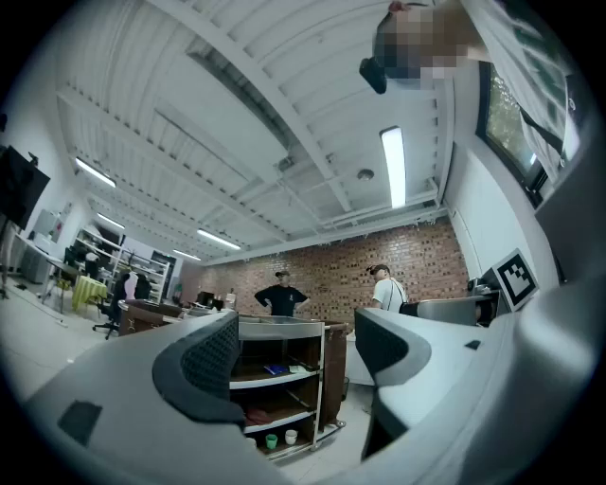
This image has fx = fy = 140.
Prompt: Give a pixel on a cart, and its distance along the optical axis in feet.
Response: x=279, y=346, 3.4 feet

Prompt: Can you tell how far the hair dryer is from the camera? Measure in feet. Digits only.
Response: no hair dryer visible

